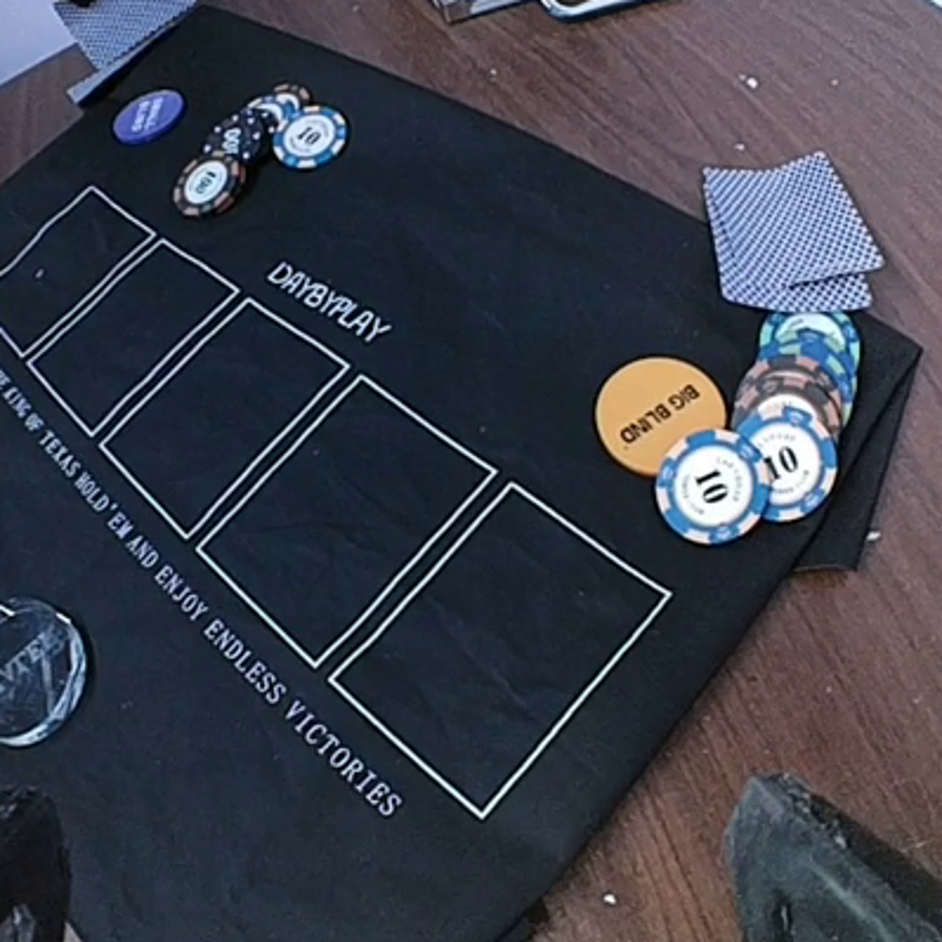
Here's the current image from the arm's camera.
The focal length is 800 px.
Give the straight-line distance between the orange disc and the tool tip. About 22 cm.
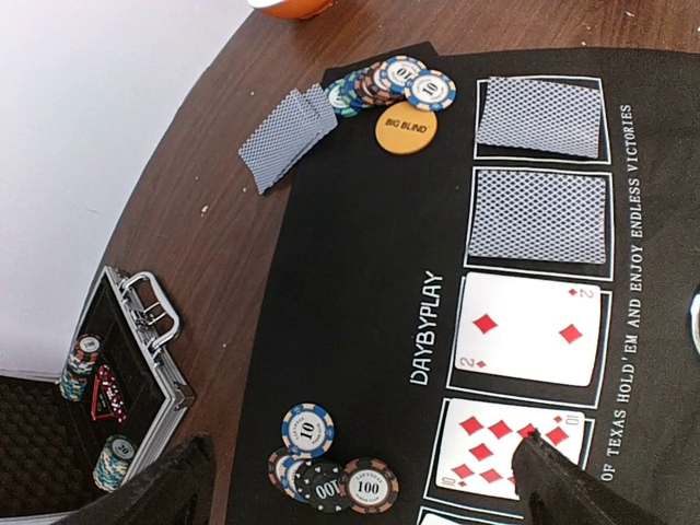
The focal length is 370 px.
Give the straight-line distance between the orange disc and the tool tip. About 23 cm.
